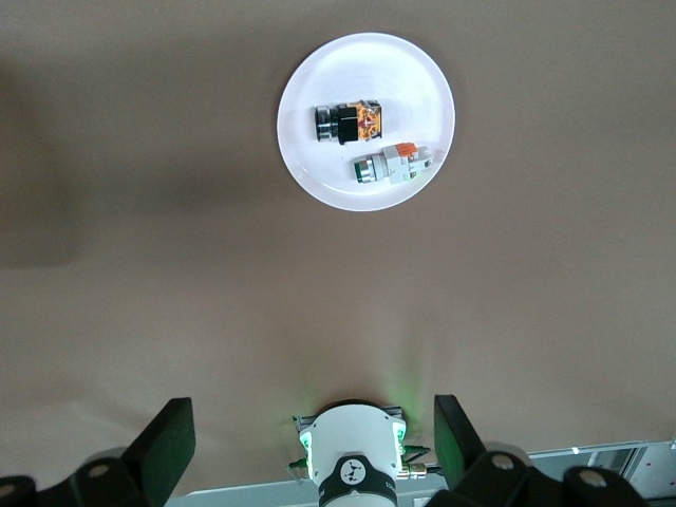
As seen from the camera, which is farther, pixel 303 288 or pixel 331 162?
pixel 303 288

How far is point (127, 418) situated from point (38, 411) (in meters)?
0.138

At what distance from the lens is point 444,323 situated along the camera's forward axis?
0.602 metres

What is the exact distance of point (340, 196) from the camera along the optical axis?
47.3 cm

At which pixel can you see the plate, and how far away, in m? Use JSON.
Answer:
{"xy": [318, 170], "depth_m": 0.460}

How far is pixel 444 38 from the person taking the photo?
397 millimetres

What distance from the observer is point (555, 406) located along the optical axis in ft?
2.377

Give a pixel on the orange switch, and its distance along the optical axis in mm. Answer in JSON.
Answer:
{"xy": [348, 120], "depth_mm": 408}

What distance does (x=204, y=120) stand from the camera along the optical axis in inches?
16.86

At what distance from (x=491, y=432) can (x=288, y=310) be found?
1.558ft

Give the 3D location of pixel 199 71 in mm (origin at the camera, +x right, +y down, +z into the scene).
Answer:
(-140, -182, 401)

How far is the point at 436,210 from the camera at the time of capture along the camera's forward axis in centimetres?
49.9

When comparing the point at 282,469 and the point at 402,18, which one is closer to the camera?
the point at 402,18

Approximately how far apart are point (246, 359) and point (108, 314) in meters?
0.204

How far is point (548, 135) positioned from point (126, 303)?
1.871ft

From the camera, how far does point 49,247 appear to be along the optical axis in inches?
19.71

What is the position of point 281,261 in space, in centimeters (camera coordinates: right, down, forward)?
(-7.6, 0.8, 52.9)

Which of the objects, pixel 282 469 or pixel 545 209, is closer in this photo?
pixel 545 209

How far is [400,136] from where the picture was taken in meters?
0.445
